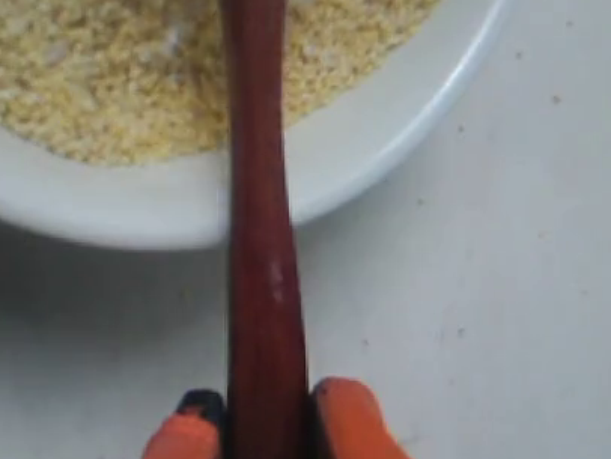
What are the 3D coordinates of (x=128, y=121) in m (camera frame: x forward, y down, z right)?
(0.112, -0.016, -0.027)

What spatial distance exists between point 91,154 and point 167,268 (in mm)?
63

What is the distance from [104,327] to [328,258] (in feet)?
0.196

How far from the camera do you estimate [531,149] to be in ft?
0.720

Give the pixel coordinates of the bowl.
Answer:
(386, 127)

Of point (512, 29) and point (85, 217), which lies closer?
point (85, 217)

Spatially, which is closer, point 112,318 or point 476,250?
point 112,318

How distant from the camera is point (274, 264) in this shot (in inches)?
4.15

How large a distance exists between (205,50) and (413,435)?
0.144 metres

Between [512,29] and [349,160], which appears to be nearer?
[349,160]

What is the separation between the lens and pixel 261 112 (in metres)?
0.106

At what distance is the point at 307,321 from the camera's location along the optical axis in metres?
0.192

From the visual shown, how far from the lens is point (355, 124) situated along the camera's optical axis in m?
0.123

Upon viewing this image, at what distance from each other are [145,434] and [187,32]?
10.1 centimetres

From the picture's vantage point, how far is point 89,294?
16.0cm

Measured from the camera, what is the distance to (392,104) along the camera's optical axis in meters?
0.125

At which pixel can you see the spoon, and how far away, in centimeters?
(262, 261), 10.5 centimeters

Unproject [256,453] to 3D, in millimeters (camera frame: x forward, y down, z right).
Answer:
(104, 32, -7)

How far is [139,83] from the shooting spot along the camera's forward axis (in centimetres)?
11.2
